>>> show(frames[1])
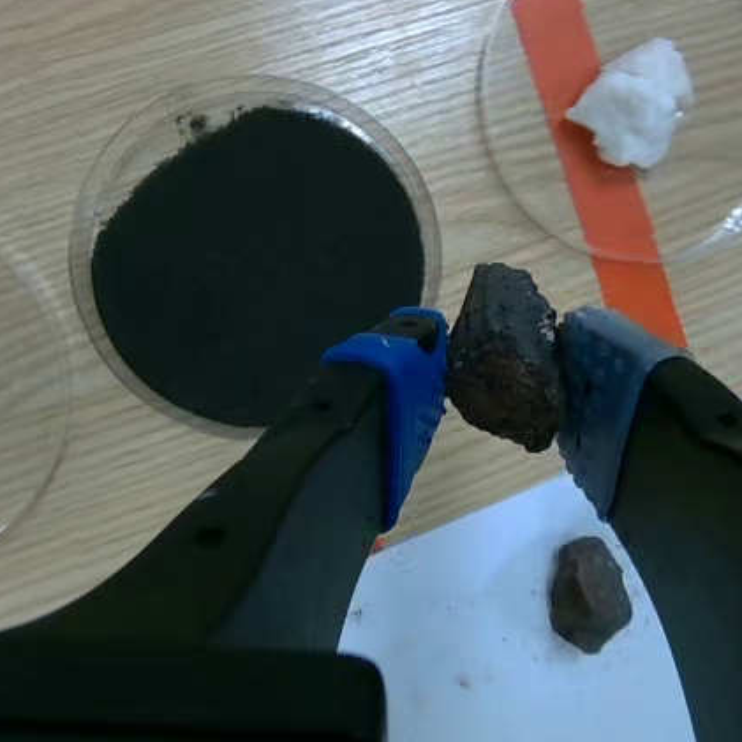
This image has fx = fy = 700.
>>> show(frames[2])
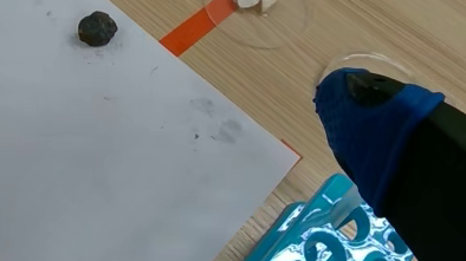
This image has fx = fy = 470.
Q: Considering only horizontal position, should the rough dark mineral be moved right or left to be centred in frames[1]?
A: left
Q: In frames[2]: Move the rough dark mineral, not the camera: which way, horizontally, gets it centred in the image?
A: right
